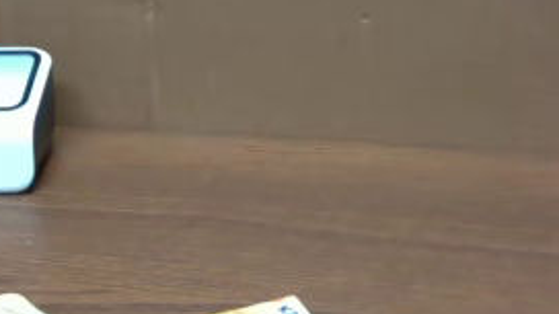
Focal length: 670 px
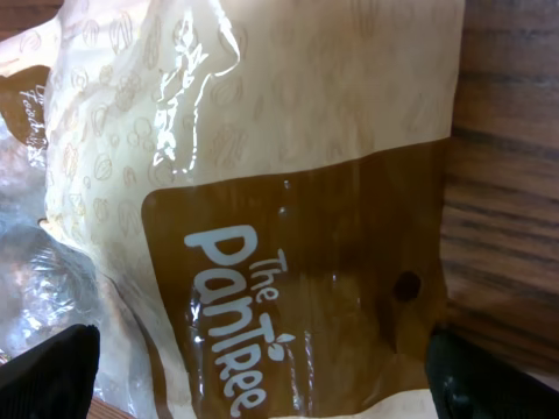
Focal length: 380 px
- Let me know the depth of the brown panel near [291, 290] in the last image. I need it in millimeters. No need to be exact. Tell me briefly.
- Somewhere near 79 millimeters.
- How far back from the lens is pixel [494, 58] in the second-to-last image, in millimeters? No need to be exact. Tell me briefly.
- Around 589 millimeters.
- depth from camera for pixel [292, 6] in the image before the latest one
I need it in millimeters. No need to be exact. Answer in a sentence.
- Pixel [292, 6] in the image before the latest one sits about 586 millimeters away.
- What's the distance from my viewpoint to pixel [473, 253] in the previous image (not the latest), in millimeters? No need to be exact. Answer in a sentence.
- Its depth is about 472 millimeters.
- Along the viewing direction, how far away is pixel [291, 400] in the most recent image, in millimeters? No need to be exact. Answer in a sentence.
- It's about 89 millimeters away.
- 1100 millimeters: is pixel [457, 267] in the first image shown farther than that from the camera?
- No.
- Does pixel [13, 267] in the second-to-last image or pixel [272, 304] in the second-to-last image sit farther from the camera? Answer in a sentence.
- Pixel [13, 267] in the second-to-last image is further away.
